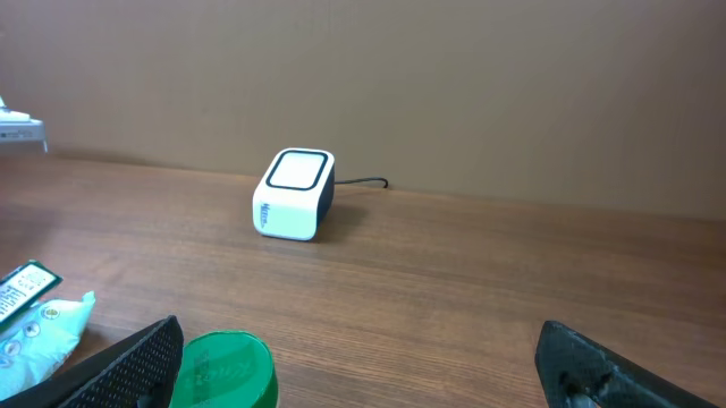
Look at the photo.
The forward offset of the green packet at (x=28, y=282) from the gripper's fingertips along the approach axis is 17.7 centimetres.
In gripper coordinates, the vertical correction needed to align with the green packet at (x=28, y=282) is 11.7 centimetres down.
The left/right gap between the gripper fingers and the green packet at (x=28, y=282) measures 27.9 centimetres to the left.
